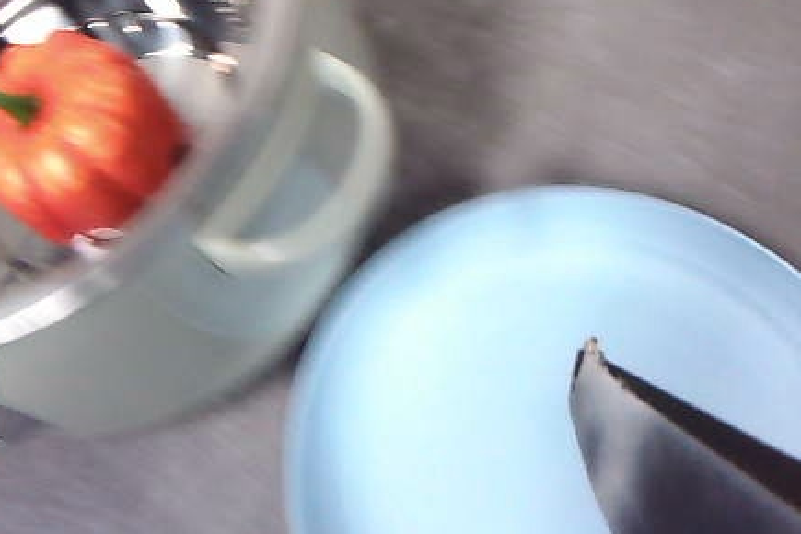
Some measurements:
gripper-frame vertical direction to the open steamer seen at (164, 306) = down
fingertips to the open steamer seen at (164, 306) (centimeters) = 12.4
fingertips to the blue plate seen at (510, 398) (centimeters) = 20.1
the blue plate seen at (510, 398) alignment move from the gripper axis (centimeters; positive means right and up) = 8.5, -10.5
